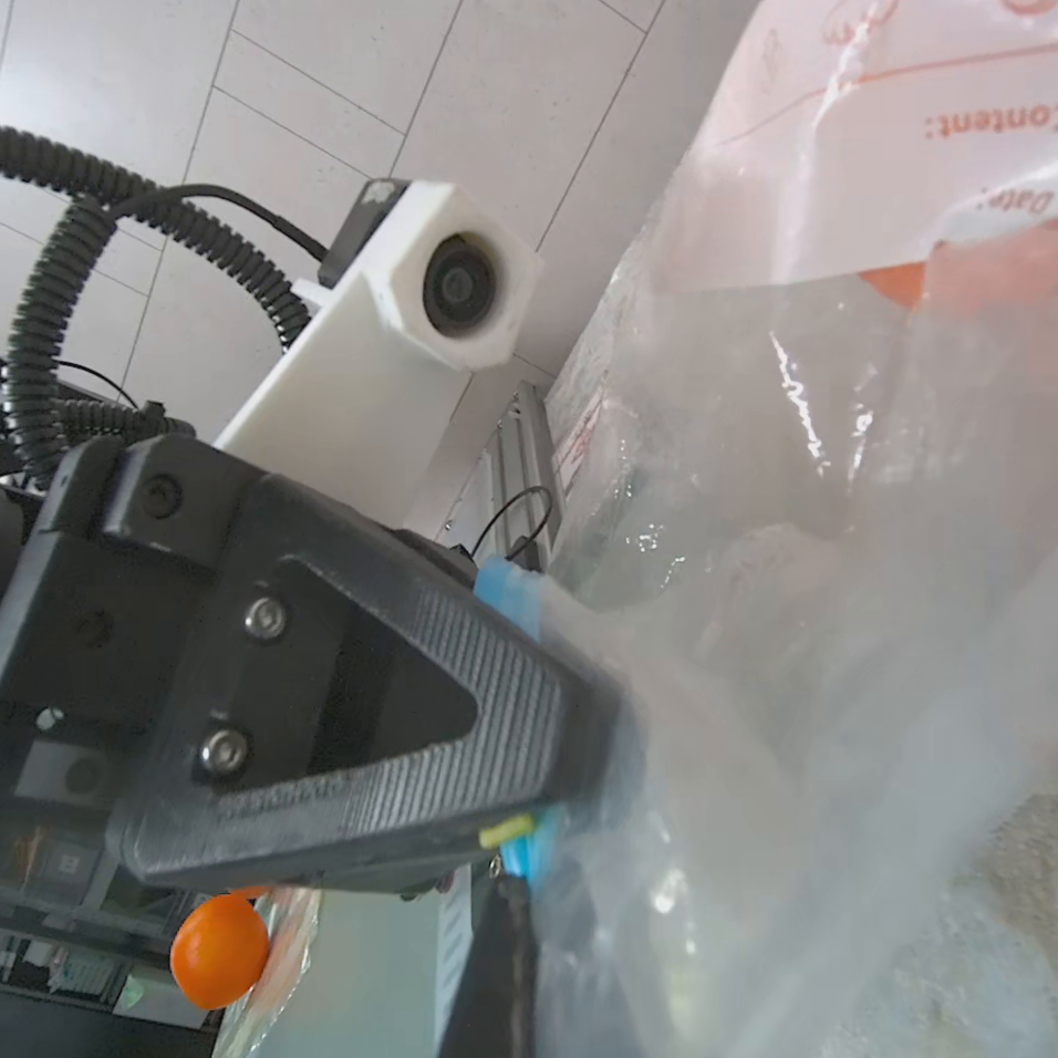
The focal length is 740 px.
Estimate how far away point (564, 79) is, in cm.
54.4
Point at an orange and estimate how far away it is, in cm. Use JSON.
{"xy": [221, 944], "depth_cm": 61.3}
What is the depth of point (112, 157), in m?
0.554
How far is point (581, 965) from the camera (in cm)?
7.8
